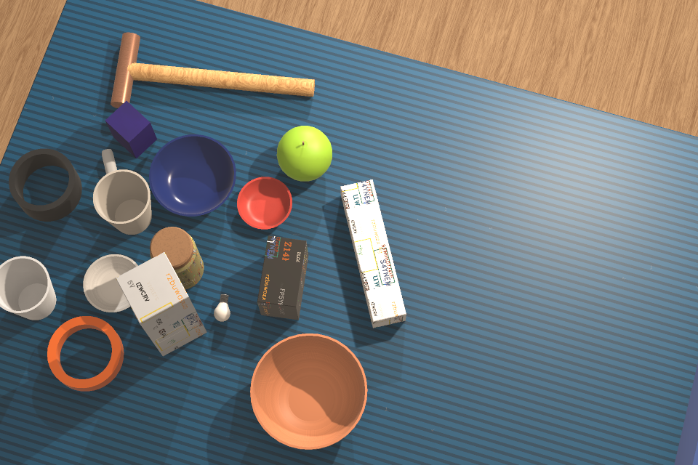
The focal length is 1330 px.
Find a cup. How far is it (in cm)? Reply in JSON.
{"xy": [123, 201], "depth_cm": 188.4}
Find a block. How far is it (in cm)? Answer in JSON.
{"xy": [131, 129], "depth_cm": 185.2}
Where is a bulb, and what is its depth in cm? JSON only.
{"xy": [222, 309], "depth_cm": 181.8}
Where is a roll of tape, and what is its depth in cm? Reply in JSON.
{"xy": [69, 330], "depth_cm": 181.5}
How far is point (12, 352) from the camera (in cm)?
182.6
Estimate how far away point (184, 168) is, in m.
1.899
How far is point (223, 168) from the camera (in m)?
1.889
